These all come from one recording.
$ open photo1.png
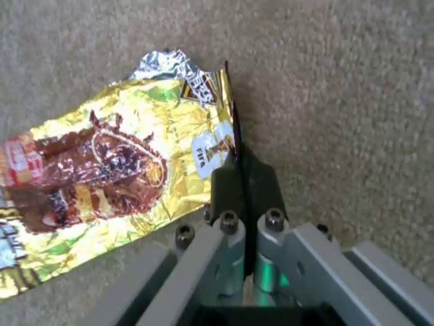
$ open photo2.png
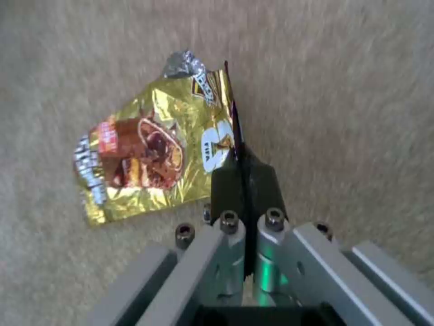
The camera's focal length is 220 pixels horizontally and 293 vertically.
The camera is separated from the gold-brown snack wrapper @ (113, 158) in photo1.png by 5.4 inches.
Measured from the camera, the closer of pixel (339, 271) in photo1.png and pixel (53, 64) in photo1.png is pixel (339, 271) in photo1.png.
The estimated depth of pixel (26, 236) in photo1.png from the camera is 5.3 inches.
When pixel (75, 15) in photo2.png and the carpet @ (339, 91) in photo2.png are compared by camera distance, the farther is pixel (75, 15) in photo2.png.
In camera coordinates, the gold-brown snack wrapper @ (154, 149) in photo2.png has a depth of 7.5 inches.
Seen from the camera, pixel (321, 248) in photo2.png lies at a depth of 2.8 inches.
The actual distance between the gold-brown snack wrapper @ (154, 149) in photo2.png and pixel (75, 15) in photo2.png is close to 7.5 inches.
